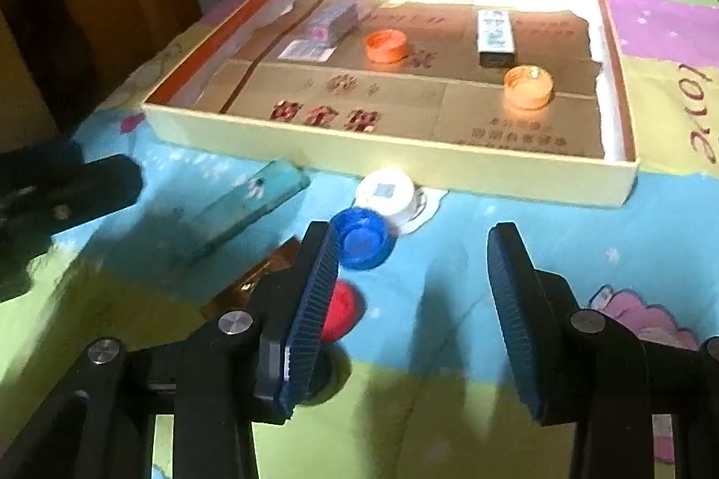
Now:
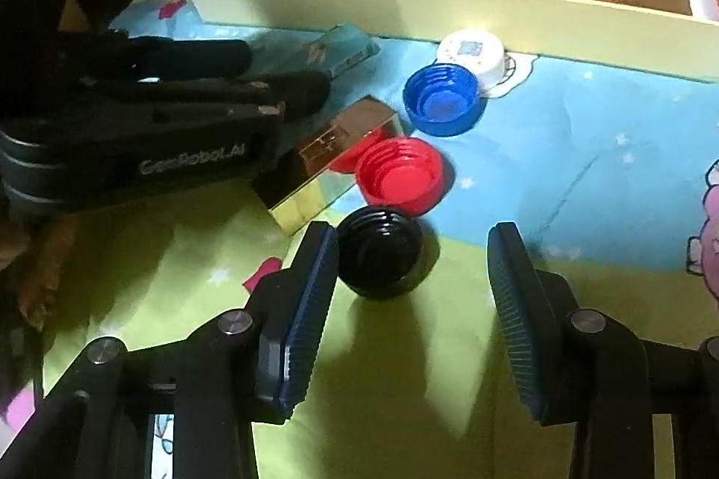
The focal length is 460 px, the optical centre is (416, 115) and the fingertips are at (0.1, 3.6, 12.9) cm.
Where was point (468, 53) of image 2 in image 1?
[382, 195]
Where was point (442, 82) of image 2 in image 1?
[360, 221]
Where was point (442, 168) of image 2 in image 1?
[355, 300]
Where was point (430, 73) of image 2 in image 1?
[349, 214]
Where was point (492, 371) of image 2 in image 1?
[391, 462]
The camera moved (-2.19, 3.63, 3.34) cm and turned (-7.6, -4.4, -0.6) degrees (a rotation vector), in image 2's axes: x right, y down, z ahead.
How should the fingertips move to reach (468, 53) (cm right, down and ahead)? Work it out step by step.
In image 1: (382, 195)
Lens distortion: small
Without the rotation = (382, 195) rotated by (7.6, 4.4, 0.6) degrees = (417, 133)
Disparity in y = 133 − 53 = 80 px
Pixels from centre = 133 − 115 = 18 px
Depth = (focal length × move down − pixels from centre × move ahead) ÷ disparity = (460 × 3.63 − 18 × 3.34) ÷ 80 = (1669.8 − 60.12) ÷ 80 = 1609.68 ÷ 80 = 20.1 cm
Right of the camera = (x − centre x) × depth ÷ focal length = (468 − 416) × 20.1 ÷ 460 = 2.3 cm
Down from the camera = (y − centre y) × depth ÷ focal length = (53 − 115) × 20.1 ÷ 460 = -2.7 cm
Offset = (right, down, depth) − fingertips = (2.3, -2.7, 20.1) − (0.1, 3.6, 12.9) = (2.2, -6.3, 7.2) cm
Between the fingers? no
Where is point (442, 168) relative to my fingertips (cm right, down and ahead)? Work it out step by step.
In image 1: (355, 300)
Lens distortion: too large to triangulate
Estimated depth ≈ 15.7 cm
Right of the camera = (x − centre x) × depth ÷ focal length = (442 − 416) × 15.7 ÷ 460 = 0.9 cm
Down from the camera = (y − centre y) × depth ÷ focal length = (168 − 115) × 15.7 ÷ 460 = 1.8 cm
Offset = (right, down, depth) − fingertips = (0.9, 1.8, 15.7) − (0.1, 3.6, 12.9) = (0.8, -1.8, 2.8) cm
Between the fingers? no
